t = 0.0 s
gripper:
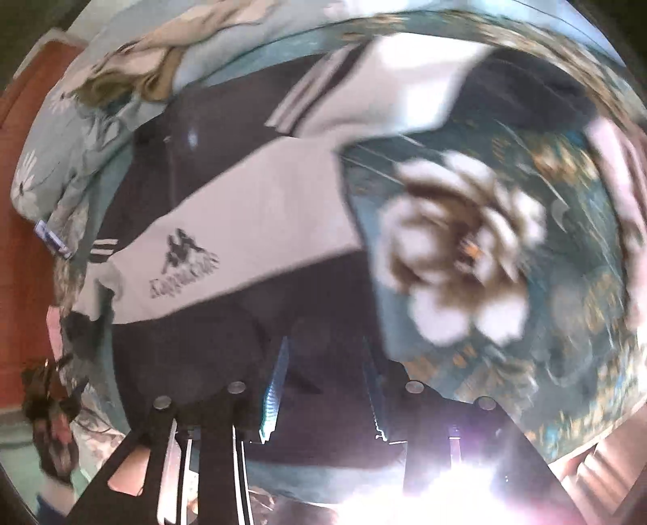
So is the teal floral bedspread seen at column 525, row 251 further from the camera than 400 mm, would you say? No.
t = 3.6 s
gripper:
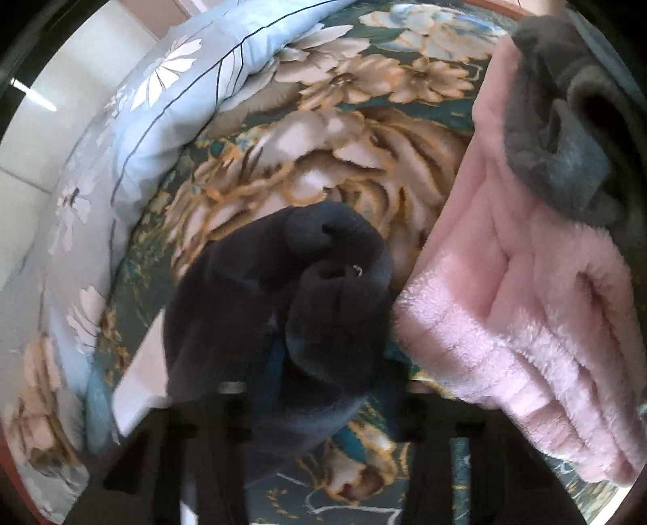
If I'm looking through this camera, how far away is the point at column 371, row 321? 107 mm.
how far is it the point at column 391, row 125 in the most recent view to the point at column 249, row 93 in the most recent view 169 mm.
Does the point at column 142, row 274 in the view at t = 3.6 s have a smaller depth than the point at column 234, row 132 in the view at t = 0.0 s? Yes.
